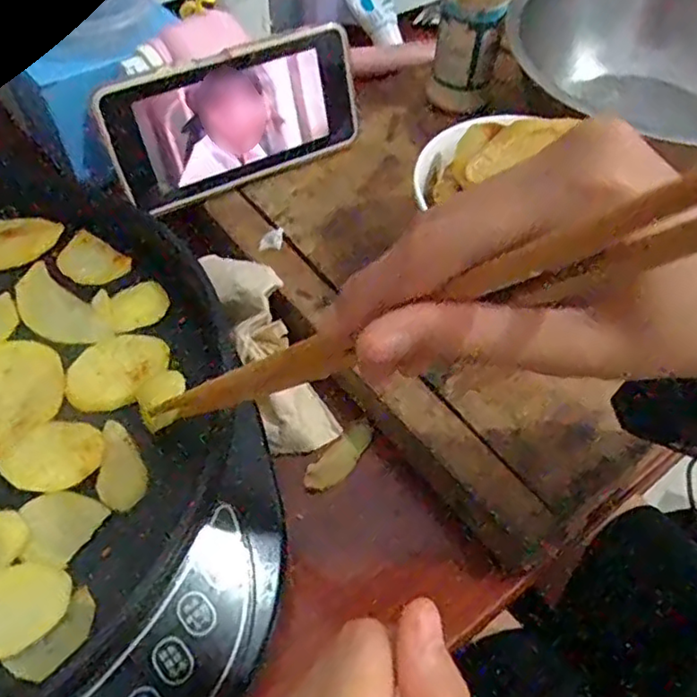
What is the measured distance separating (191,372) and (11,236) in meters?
0.151

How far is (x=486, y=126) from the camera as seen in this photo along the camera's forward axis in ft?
1.112

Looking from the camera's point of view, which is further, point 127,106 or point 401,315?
point 127,106

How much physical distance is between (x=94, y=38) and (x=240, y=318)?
226 mm

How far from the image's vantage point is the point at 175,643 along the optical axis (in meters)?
0.243

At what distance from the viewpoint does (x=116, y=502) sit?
284 millimetres

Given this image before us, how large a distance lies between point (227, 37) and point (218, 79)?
46 millimetres

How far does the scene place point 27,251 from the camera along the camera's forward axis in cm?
37.0

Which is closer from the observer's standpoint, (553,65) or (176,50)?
(176,50)

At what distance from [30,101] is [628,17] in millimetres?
425

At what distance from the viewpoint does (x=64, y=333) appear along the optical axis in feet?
1.101

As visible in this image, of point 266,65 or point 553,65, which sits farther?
point 553,65

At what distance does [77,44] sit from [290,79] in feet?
0.469

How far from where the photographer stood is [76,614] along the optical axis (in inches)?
10.11

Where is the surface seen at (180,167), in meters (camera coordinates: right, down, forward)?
(-0.105, -0.113, 0.394)

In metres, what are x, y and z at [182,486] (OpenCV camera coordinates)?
(-0.076, 0.063, 0.289)

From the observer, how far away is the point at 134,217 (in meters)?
0.387

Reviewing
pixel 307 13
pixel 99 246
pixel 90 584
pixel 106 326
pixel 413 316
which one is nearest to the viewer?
pixel 413 316

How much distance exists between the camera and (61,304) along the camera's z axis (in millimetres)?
347

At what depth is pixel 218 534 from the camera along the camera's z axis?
0.267 meters

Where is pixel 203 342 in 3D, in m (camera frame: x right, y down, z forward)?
(-0.078, -0.003, 0.339)

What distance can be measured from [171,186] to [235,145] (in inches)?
1.93

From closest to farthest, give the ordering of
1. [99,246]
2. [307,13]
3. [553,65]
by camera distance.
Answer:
[99,246], [553,65], [307,13]
